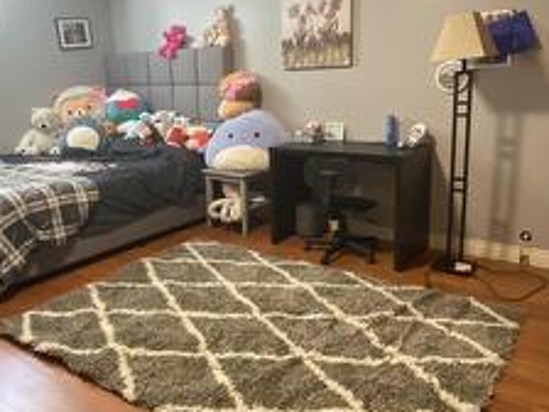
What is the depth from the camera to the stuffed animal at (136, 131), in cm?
407.4
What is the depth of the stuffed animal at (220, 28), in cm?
409.4
